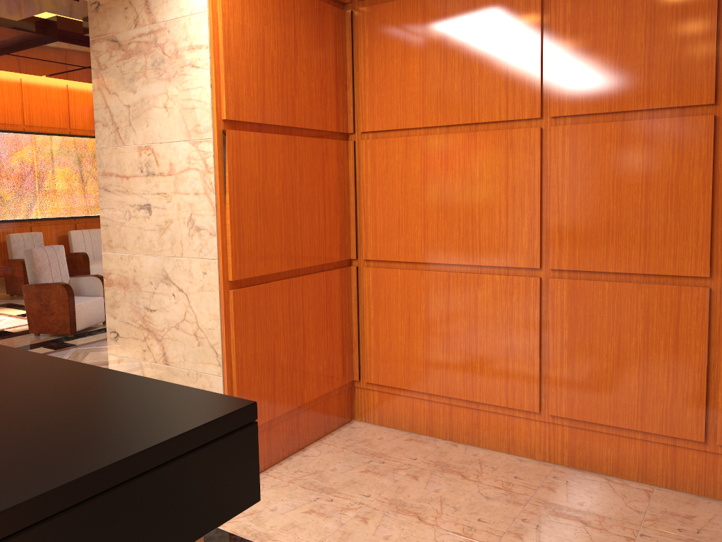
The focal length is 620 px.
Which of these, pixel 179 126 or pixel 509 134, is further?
pixel 509 134

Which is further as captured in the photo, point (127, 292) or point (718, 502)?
point (127, 292)

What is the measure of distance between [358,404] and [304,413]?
1.69 ft

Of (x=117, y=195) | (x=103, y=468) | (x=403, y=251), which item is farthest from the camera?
(x=403, y=251)

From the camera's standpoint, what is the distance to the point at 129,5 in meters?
3.31

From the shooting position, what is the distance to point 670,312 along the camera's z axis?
3.03m

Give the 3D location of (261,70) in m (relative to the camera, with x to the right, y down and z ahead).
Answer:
(-0.52, -0.92, 3.27)

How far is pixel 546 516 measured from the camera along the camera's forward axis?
2.91 m

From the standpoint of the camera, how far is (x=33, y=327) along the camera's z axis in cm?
680

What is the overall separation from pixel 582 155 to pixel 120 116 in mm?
2477

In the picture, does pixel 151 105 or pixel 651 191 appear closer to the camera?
pixel 651 191

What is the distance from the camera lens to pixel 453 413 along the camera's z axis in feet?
12.3

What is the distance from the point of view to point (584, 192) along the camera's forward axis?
10.5ft

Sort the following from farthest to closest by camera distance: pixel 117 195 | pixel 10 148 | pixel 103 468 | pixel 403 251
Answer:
pixel 10 148, pixel 403 251, pixel 117 195, pixel 103 468

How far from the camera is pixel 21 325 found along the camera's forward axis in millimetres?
7463

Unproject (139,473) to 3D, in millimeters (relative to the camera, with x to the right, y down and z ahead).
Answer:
(-332, 342, 937)

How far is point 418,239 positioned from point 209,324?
133 centimetres

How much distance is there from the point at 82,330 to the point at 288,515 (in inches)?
198

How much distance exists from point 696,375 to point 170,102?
292 cm

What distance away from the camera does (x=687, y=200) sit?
116 inches

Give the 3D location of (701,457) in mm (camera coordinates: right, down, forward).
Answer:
(1659, 1029, 3040)

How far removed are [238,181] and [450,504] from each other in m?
1.90

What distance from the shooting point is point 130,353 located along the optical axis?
3.56 m
